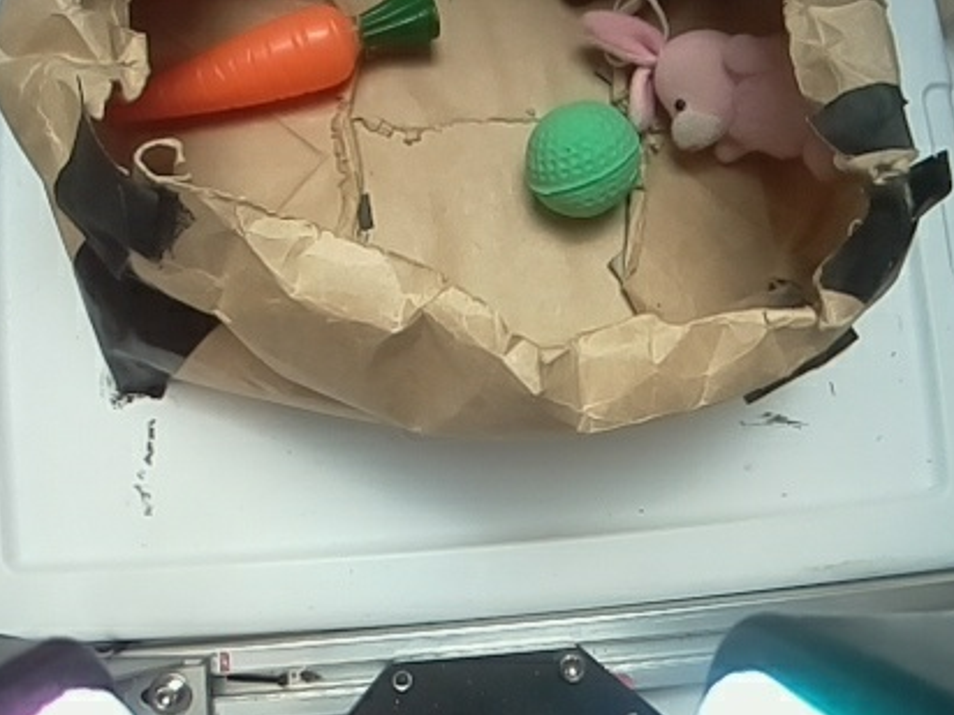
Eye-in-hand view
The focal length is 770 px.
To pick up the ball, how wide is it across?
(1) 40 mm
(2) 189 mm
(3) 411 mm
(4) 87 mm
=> 1
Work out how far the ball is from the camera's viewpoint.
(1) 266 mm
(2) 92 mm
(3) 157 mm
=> 1
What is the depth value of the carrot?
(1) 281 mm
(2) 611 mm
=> 1
